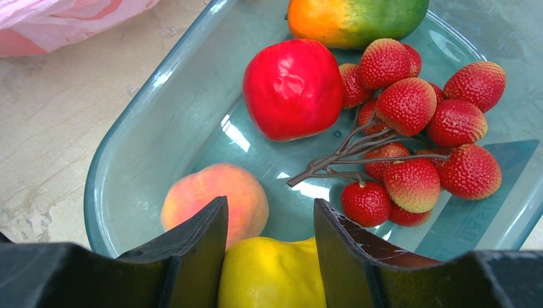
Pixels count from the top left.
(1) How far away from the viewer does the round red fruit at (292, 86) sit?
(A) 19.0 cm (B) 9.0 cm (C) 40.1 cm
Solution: A
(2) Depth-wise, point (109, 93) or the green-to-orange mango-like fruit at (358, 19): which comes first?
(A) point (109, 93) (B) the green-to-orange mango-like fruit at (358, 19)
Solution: B
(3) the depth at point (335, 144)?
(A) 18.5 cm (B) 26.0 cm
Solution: B
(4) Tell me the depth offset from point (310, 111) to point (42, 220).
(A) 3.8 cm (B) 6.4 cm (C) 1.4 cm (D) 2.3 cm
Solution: B
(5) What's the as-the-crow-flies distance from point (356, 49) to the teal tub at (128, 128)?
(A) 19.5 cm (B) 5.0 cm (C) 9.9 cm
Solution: A
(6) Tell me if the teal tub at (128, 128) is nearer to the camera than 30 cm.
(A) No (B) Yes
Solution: B
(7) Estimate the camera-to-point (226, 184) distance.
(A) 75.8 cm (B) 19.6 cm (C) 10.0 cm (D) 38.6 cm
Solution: B
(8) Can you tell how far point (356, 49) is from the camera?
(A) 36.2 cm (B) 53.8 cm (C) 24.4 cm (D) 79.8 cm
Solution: C
